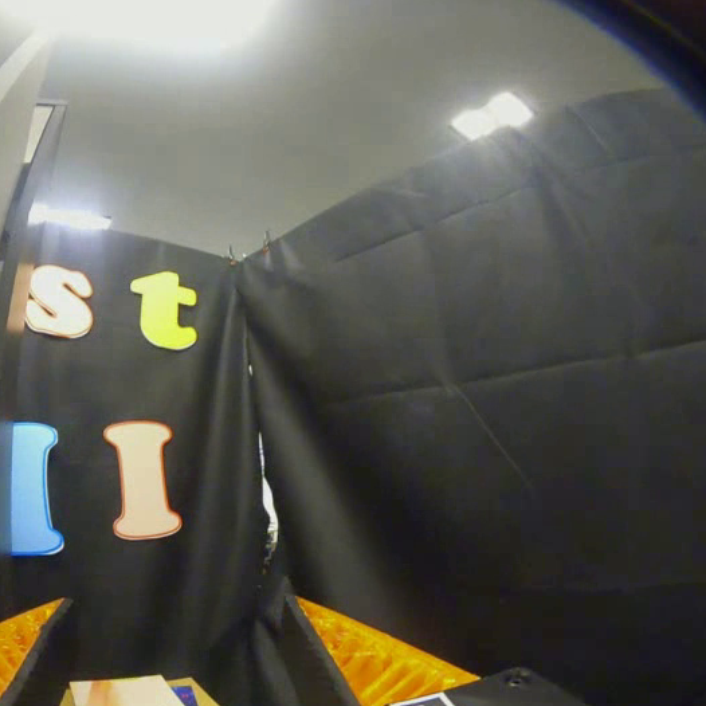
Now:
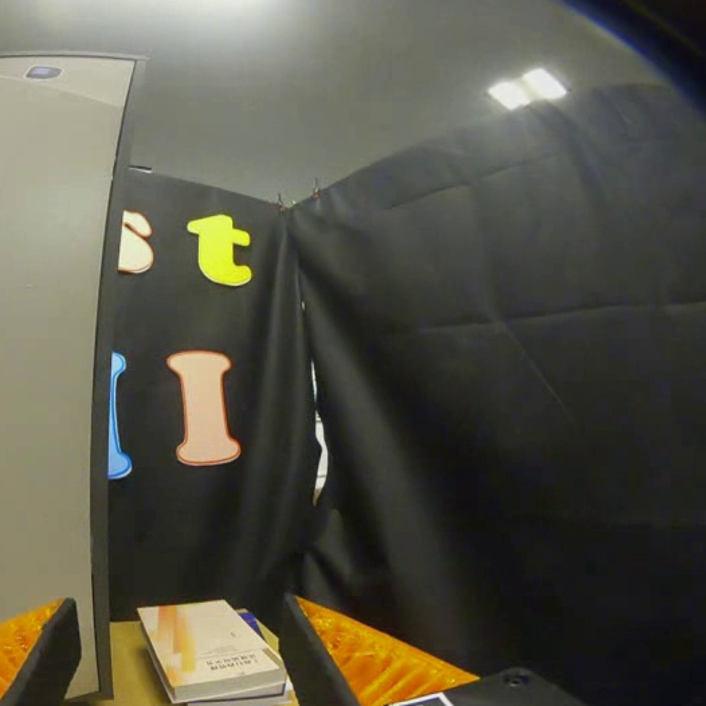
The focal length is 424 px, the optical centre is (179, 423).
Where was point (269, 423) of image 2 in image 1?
[212, 495]
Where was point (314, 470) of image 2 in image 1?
[262, 542]
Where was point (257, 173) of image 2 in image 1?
[212, 224]
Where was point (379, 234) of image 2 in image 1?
[328, 290]
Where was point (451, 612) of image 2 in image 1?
hidden
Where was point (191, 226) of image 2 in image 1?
[134, 285]
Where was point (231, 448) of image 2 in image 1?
[172, 522]
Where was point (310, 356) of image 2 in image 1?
[257, 424]
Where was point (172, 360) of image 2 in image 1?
[109, 431]
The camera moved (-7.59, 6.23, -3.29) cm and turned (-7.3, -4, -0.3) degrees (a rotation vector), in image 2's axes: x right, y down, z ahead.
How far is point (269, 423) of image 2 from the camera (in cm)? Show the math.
Match in image 1: (212, 495)
Lens distortion: too large to triangulate
Estimated depth ≈ 103.8 cm
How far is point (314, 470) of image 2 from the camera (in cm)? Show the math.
Match in image 1: (262, 542)
Lens distortion: too large to triangulate
Estimated depth ≈ 107.5 cm
